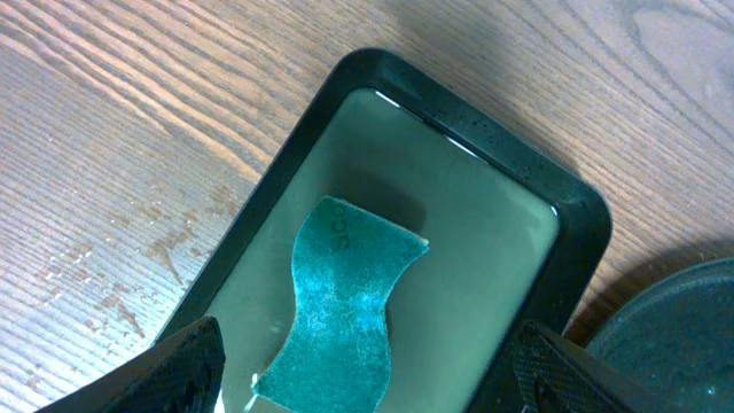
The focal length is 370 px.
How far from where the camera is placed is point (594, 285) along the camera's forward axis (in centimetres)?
25.7

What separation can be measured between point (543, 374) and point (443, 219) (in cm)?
16.4

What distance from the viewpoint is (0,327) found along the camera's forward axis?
0.205 m

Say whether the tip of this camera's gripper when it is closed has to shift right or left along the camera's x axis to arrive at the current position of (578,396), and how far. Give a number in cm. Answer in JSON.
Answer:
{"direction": "right", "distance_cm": 4.1}

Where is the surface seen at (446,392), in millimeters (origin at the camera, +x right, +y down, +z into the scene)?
(49, 119, 237)

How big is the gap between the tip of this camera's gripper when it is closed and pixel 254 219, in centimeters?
14.8

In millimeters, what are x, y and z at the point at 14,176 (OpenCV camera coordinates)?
(-203, -18, 211)

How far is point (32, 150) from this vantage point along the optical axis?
213 millimetres

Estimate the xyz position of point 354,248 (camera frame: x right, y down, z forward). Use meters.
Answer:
(-0.008, 0.022, 0.202)

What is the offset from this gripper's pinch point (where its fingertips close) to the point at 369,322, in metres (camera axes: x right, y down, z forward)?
(0.001, 0.029, 0.107)

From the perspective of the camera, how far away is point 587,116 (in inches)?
10.44

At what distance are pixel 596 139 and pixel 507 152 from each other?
77 millimetres

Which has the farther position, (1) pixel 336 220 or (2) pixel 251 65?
(2) pixel 251 65

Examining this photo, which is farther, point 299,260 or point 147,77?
point 147,77

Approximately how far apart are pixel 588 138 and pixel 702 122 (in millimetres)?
97

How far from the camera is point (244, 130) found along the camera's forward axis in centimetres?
23.1

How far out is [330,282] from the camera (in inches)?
7.87

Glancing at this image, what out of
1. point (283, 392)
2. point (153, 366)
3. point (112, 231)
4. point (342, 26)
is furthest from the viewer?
point (342, 26)

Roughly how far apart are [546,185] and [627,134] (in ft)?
0.271

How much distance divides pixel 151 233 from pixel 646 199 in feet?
1.094

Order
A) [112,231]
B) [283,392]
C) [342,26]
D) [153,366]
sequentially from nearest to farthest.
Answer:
[153,366]
[283,392]
[112,231]
[342,26]

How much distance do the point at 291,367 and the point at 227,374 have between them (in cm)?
5.2

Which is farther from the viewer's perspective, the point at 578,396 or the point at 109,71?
the point at 109,71

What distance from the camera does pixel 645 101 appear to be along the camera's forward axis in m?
0.273

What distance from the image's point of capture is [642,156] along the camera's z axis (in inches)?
10.60

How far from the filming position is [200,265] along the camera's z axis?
22.2 centimetres

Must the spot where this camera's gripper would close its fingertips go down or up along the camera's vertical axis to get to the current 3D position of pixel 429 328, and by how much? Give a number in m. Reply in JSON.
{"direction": "down", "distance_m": 0.044}
